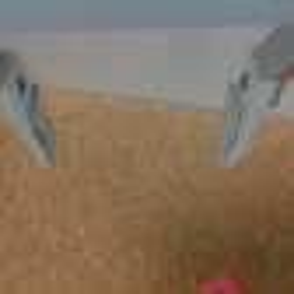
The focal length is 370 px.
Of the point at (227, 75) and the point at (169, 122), the point at (227, 75) is higher.
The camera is 32 cm above the tabletop.
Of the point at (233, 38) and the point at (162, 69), the point at (233, 38) is higher.
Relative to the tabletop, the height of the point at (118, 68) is 5 cm.
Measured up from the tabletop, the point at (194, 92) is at 2 cm.
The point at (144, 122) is 0 cm above the tabletop.
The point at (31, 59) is 5 cm above the tabletop.
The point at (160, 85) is 3 cm above the tabletop.
